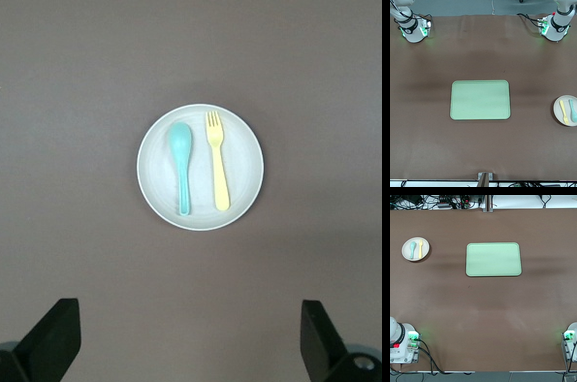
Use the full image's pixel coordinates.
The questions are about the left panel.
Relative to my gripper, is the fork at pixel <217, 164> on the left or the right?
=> right
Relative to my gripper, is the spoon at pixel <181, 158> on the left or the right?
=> left
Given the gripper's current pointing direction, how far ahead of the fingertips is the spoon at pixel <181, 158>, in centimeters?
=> 43.6
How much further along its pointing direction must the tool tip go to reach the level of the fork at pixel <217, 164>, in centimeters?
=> 44.0
